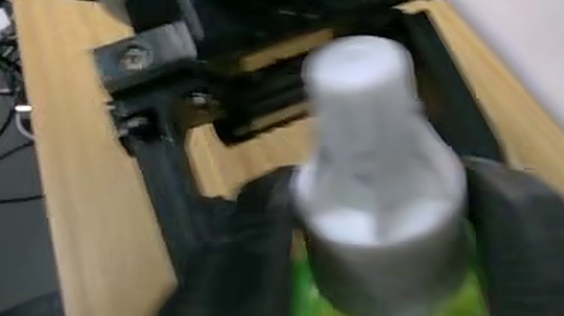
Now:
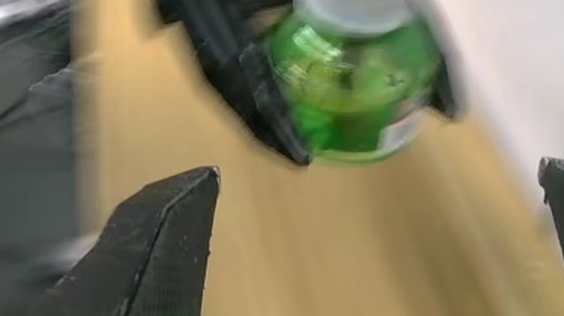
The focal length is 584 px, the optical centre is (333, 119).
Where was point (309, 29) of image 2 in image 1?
moved
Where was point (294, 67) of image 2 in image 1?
moved
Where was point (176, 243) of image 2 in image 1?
on the gripper
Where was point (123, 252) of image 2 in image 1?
on the gripper
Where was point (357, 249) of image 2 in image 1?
hidden
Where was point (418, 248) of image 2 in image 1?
hidden
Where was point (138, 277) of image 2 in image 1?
on the gripper
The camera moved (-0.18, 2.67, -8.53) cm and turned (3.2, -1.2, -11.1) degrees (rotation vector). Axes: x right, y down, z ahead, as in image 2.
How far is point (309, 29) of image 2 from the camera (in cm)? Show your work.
In image 1: it moved, so can't triangulate
Depth ~ 15.5 cm
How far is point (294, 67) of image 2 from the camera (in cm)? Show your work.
In image 1: it moved, so can't triangulate
Depth ~ 15.6 cm
